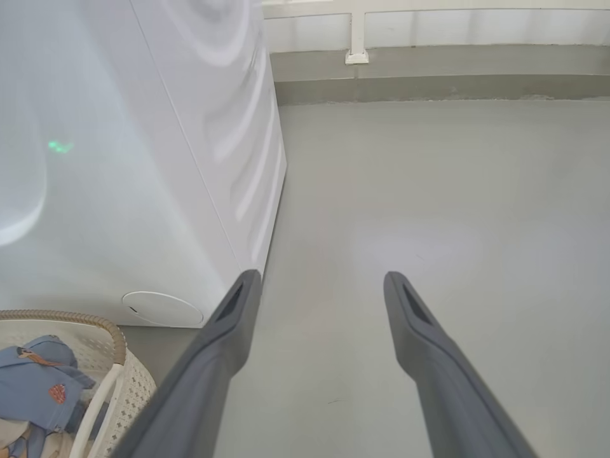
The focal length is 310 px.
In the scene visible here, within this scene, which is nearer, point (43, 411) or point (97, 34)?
point (97, 34)

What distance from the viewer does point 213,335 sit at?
0.250 ft

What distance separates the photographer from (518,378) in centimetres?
38.3

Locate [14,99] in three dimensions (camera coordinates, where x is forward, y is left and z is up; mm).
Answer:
(214, 205, 92)

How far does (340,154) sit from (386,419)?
0.553 metres

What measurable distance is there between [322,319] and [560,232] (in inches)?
17.47

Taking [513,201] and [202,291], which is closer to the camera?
[202,291]

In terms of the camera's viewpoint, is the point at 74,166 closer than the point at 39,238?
Yes

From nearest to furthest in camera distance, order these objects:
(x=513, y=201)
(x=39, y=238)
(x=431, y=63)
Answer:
1. (x=39, y=238)
2. (x=513, y=201)
3. (x=431, y=63)

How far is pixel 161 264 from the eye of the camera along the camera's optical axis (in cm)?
33.5

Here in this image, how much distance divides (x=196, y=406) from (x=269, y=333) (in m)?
0.423

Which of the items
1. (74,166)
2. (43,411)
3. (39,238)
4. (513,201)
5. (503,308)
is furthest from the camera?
(513,201)

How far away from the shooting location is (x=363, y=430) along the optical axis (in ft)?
1.207

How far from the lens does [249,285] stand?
96 mm

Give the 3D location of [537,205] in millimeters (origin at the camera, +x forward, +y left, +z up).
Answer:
(574, -442, 44)

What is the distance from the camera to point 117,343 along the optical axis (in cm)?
32.7

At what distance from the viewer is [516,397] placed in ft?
1.210

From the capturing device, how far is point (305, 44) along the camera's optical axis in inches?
38.52

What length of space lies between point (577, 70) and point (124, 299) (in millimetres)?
1154

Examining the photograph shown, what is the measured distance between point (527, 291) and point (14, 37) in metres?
0.615

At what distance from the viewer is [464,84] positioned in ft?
2.736

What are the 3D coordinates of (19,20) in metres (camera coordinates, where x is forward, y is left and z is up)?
(0.161, 0.155, 0.113)

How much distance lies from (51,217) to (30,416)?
7.03 inches
